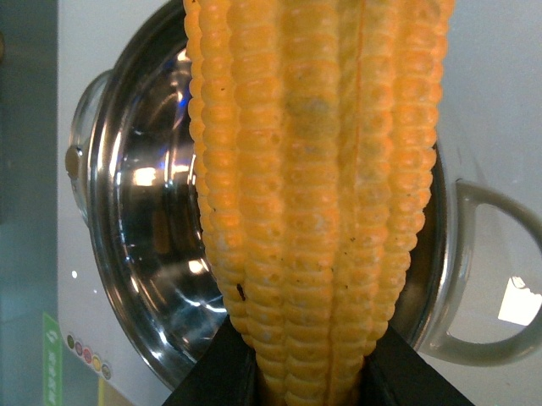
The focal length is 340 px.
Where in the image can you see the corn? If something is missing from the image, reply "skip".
(x=313, y=194)
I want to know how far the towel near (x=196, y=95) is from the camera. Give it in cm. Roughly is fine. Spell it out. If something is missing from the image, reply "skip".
skip
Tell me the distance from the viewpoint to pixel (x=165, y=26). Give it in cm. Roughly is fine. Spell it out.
eighteen centimetres
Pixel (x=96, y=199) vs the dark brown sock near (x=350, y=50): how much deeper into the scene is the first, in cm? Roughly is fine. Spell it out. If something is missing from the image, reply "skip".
skip
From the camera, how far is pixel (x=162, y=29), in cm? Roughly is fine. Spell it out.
eighteen centimetres
